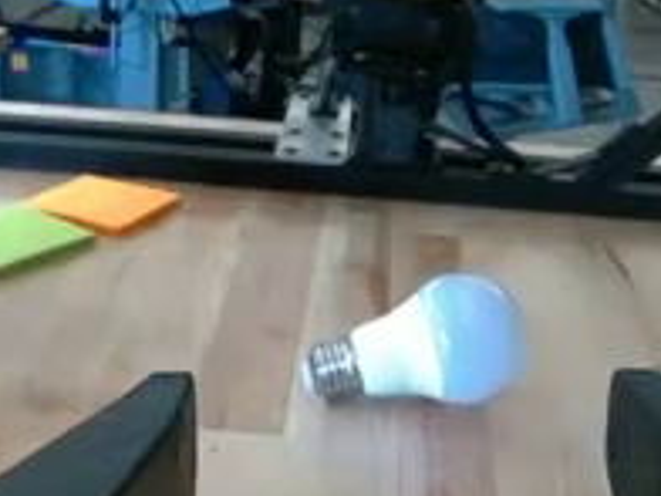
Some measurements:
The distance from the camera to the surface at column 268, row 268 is 0.627 meters.
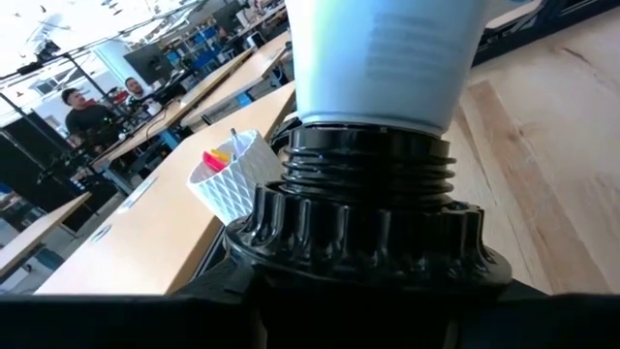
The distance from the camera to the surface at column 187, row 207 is 0.780 meters.
